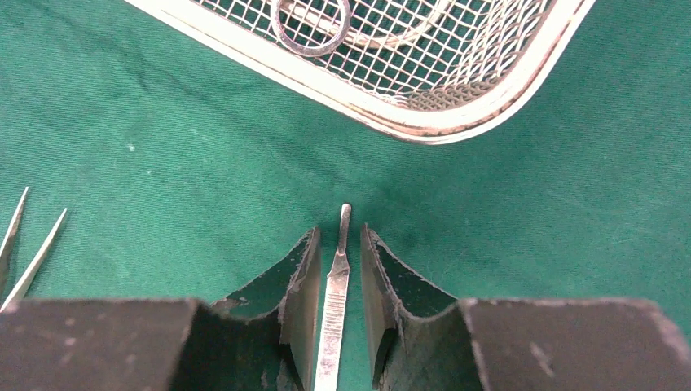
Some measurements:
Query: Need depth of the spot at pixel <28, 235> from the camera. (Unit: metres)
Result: I'd say 0.156 metres.
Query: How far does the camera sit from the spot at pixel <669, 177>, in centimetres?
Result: Roughly 14.4 centimetres from the viewpoint.
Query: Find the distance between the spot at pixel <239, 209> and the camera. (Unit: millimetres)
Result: Close to 151 millimetres.
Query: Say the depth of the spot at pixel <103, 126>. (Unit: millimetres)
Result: Roughly 143 millimetres from the viewpoint.
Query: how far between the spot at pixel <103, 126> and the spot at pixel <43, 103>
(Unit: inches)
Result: Straight line: 1.0 inches.
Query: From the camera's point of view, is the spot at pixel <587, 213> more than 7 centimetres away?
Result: yes
